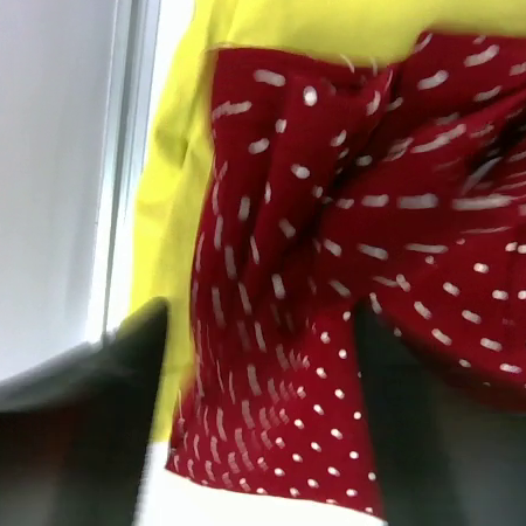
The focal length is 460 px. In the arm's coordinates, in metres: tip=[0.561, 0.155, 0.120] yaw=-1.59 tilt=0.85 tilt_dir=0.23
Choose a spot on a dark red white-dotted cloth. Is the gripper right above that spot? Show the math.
Dark red white-dotted cloth: at (444, 187)
Going straight down, the gripper lands at: (269, 296)
Offset right in the picture ≈ 0.058 m
Offset up in the picture ≈ 0.037 m
Picture right, in the arm's axes = (cos(yaw), sin(yaw)) = (cos(-1.59), sin(-1.59)) = (-0.019, -1.000)
Picture up, in the arm's axes = (-sin(yaw), cos(yaw)) = (1.000, -0.019)
Move = offset right * picture right + offset up * picture up = 0.058 * (-0.019, -1.000) + 0.037 * (1.000, -0.019) = (0.036, -0.059) m
New position = tip + move = (0.561, 0.155) + (0.036, -0.059) = (0.597, 0.096) m
Length of the move = sqrt(0.036^2 + (-0.059)^2) = 0.069 m
Lined up (within 0.02 m)? 0.069 >= 0.02, so no
